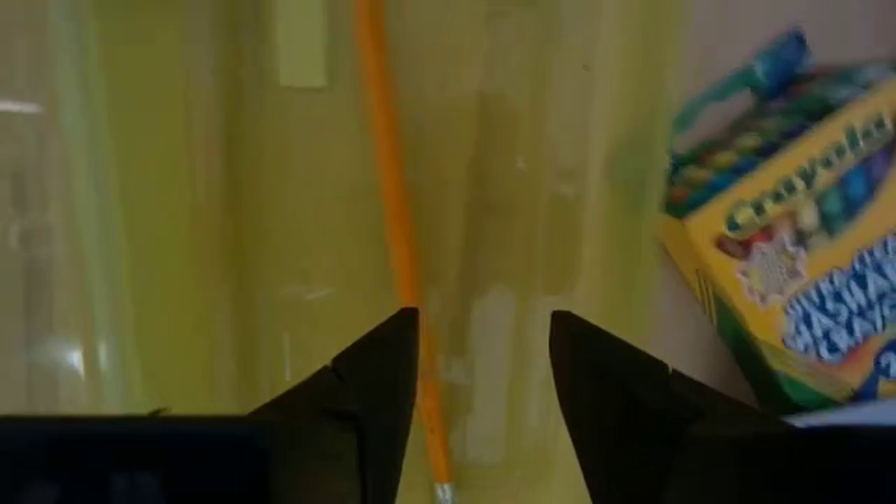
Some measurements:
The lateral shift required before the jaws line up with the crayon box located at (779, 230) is 8 centimeters right.
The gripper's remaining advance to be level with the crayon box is 3 centimeters.
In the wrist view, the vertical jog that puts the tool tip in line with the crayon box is 2 centimeters up.
